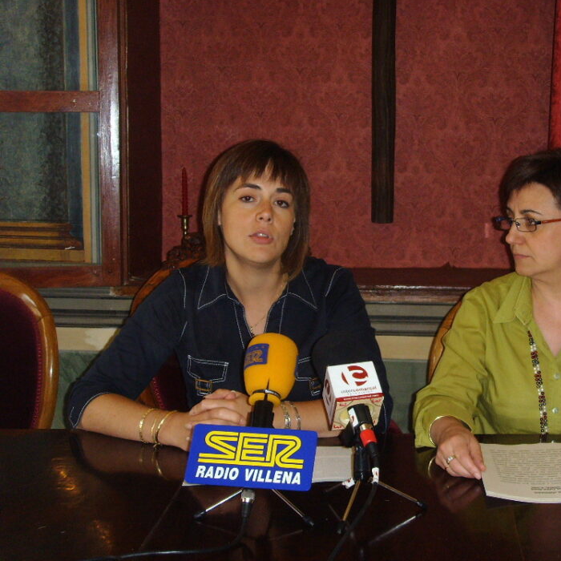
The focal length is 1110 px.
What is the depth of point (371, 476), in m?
1.51
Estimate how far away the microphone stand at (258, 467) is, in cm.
158.4
